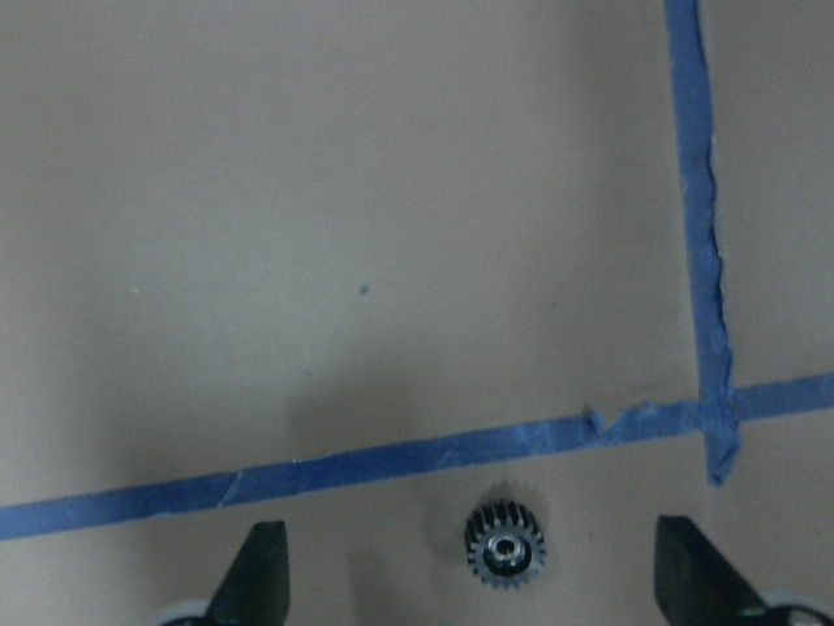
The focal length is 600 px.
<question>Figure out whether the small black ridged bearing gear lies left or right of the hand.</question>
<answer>right</answer>
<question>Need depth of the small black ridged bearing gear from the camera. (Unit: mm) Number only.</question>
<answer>166</answer>
